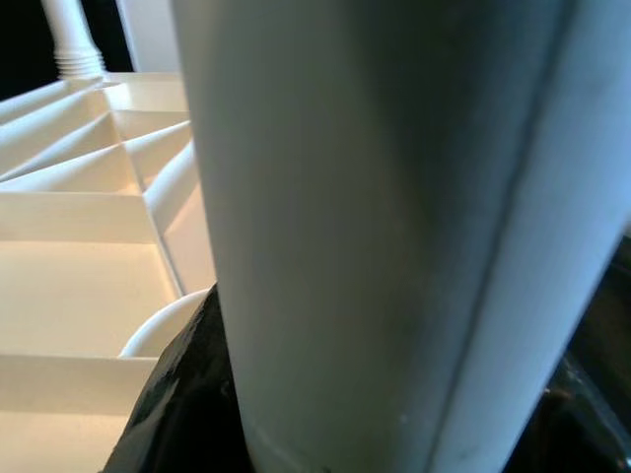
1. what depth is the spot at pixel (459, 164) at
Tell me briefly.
Close to 4.3 cm.
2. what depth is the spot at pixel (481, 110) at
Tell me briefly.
Approximately 4.0 cm.
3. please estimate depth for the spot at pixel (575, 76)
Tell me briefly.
5.1 cm.
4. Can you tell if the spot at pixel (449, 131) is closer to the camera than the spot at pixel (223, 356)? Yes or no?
Yes
